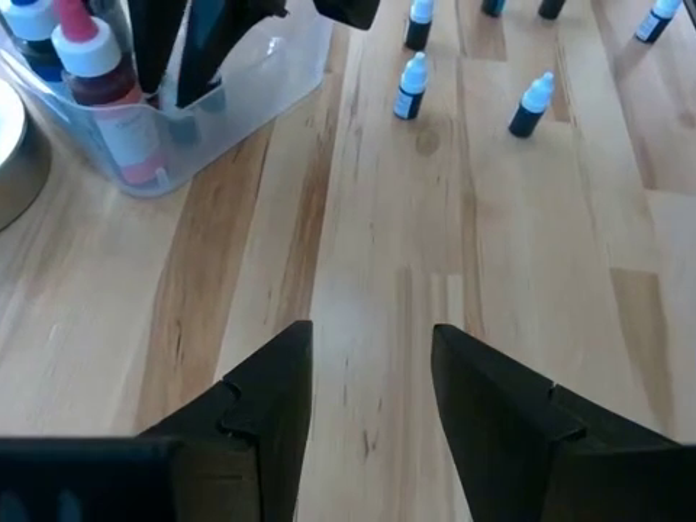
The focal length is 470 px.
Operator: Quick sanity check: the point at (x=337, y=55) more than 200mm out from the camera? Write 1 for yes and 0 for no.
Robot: 1
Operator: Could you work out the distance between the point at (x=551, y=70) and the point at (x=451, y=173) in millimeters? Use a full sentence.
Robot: The point at (x=451, y=173) lies at a distance from the point at (x=551, y=70) of about 157mm.
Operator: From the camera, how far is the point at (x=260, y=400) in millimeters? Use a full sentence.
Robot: In this image, the depth of the point at (x=260, y=400) is roughly 67mm.
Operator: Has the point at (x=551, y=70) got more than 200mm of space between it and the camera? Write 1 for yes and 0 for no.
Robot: 1
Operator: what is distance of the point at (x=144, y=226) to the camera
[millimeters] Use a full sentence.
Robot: From the viewpoint of this photo, the point at (x=144, y=226) is 289mm away.
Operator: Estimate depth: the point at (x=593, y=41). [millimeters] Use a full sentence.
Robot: The point at (x=593, y=41) sits 427mm from the camera.
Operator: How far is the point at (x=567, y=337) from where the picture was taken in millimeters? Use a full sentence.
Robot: The depth of the point at (x=567, y=337) is 277mm.
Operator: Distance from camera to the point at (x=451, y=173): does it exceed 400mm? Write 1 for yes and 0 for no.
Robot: 0
